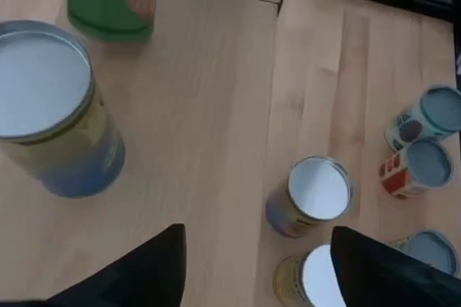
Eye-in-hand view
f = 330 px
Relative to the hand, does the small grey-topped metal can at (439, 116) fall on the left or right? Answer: right
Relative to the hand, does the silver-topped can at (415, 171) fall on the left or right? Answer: right
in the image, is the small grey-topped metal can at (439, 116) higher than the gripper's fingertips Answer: yes
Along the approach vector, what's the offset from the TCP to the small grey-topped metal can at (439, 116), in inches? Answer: 11.9 inches
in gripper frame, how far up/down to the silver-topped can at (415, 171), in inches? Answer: 2.5 inches down
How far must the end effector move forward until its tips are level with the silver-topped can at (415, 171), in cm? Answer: 28.0 centimetres
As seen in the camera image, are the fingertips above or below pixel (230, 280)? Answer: above
